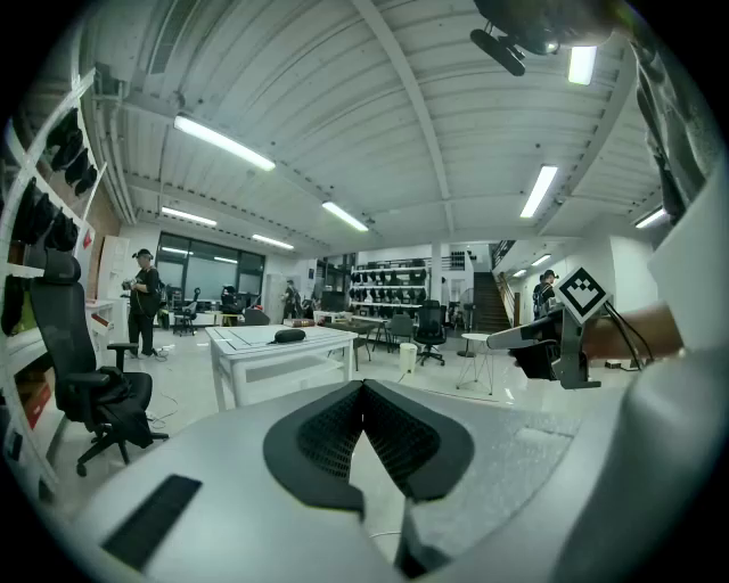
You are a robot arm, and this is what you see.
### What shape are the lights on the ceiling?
Long, thin rectangles

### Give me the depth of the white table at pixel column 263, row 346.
about 67 centimeters

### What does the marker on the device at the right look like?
It has a black and white pattern of small squares inside a dark border.

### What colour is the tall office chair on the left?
The office chair on the left is black.

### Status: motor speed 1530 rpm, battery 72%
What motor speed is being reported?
The reported motor speed is 1530 rpm.

